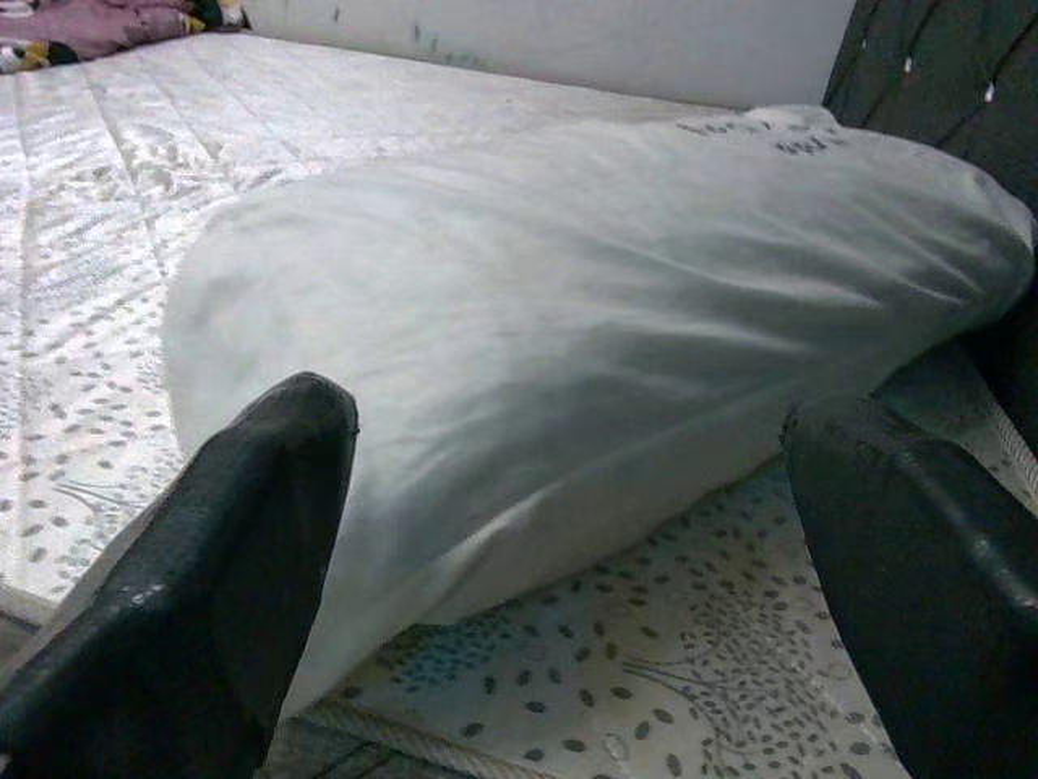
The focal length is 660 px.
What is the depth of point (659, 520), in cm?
33.4
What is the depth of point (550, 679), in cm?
28.6
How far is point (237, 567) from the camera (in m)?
0.061
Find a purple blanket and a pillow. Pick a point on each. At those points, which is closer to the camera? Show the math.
Purple blanket: at (44, 33), depth ~ 113.2 cm
Pillow: at (574, 323), depth ~ 26.7 cm
Compare the depths: 26.7 < 113.2
Answer: pillow
